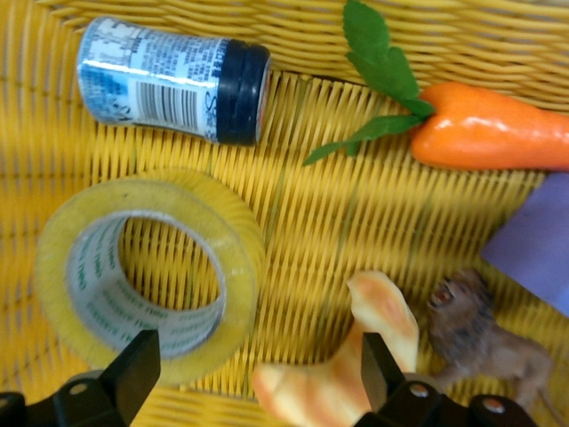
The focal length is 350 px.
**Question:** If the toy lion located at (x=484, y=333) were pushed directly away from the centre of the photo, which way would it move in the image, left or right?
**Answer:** Right

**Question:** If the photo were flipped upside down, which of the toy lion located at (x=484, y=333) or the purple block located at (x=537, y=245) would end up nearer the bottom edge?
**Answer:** The purple block

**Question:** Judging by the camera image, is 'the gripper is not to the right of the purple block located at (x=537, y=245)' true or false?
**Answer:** True

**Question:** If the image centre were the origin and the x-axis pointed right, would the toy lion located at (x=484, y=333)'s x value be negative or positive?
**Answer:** Positive

